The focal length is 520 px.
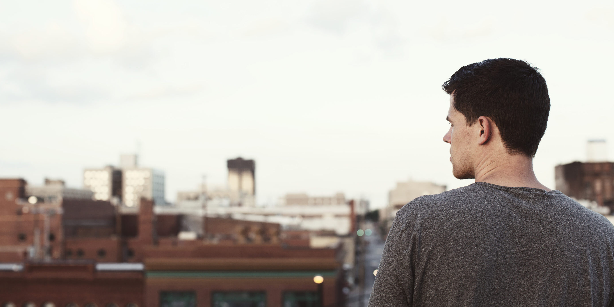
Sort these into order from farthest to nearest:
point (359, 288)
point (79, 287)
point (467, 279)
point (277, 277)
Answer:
1. point (359, 288)
2. point (79, 287)
3. point (277, 277)
4. point (467, 279)

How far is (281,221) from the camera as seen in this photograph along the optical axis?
63869mm

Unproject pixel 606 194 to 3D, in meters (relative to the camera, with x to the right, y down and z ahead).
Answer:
(34.95, 4.82, 60.73)

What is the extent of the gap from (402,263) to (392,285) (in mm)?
91

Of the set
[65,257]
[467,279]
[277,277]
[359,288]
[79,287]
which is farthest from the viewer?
[65,257]

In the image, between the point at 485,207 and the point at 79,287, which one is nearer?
the point at 485,207

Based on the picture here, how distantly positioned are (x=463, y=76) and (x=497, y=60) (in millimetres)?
147

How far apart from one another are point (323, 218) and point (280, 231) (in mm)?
32583

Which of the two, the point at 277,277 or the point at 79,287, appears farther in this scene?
the point at 79,287

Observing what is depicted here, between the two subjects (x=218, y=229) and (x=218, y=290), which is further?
(x=218, y=229)

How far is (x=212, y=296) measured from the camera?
27151 mm

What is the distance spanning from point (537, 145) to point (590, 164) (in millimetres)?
63947

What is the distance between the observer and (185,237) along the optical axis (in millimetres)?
48185

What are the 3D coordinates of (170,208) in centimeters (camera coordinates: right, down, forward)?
(-1998, 804, 7638)

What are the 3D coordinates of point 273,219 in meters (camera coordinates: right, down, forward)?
(-4.11, 8.21, 64.81)

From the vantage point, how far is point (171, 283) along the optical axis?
91.3 ft

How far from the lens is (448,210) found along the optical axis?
1896 mm

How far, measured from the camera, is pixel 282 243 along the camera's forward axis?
3215 cm

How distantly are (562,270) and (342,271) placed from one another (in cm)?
3153

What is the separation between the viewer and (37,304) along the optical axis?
108ft

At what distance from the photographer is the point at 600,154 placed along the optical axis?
52238 mm

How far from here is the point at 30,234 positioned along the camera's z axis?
57.6 m

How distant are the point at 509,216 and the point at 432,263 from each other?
0.33 m
